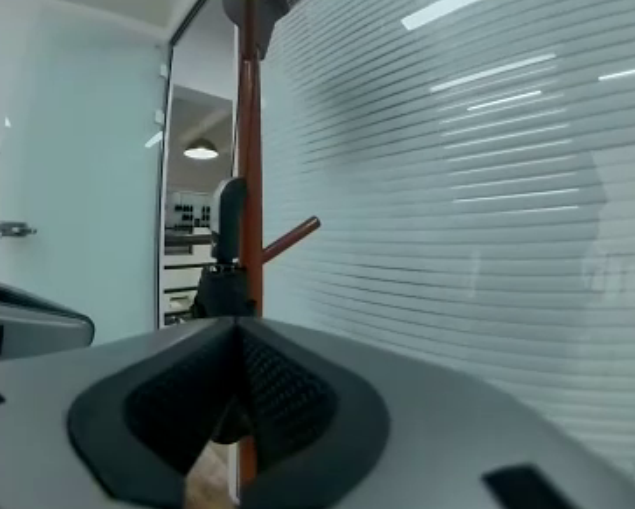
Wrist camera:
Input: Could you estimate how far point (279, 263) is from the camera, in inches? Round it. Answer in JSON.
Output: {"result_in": 27}
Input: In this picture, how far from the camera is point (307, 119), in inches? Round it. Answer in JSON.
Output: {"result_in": 23}
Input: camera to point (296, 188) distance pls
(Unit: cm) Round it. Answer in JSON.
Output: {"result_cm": 63}
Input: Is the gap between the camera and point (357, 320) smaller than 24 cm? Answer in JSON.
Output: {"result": false}
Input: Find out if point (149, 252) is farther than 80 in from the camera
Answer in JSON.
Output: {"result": false}
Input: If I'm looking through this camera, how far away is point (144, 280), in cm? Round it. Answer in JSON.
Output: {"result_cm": 134}
